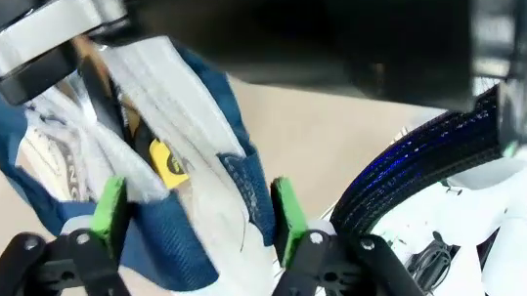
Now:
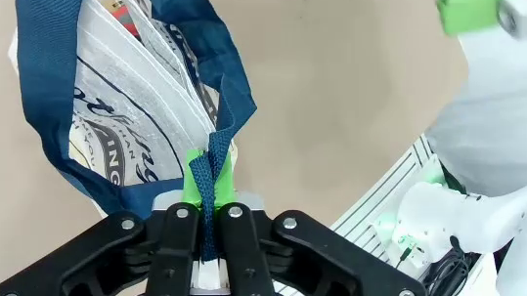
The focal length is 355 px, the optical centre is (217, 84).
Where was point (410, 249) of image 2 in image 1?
[392, 241]
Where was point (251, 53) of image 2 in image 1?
hidden
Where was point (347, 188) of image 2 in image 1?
[327, 185]
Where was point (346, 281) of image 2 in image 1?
on the gripper
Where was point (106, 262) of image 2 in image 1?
on the gripper
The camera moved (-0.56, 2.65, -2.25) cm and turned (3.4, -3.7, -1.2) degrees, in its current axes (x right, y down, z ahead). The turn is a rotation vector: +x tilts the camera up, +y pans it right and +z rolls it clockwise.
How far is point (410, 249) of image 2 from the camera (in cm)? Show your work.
Match in image 1: (392, 241)
Lens distortion: too large to triangulate
Depth by eye ≈ 56.8 cm
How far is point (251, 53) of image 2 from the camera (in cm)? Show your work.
Match in image 1: hidden, so can't triangulate
Depth by eye ≈ 45.0 cm
